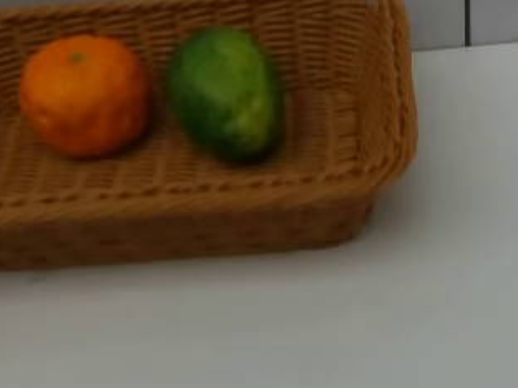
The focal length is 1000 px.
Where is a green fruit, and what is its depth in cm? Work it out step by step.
Location: (226, 93)
Edge pixels: (225, 29), (225, 158)
Span in pixels = 158 − 29 = 129 px
True span ≈ 7.6 cm
Depth = focal length × true span ÷ span in pixels = 1000 × 7.6 ÷ 129 = 58.9 cm
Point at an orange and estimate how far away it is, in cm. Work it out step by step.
Location: (83, 93)
Edge pixels: (20, 96), (148, 96)
Span in pixels = 148 − 20 = 128 px
True span ≈ 7.2 cm
Depth = focal length × true span ÷ span in pixels = 1000 × 7.2 ÷ 128 = 56.2 cm
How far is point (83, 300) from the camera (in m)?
0.53
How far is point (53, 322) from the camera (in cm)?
51.6
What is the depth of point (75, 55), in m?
0.58
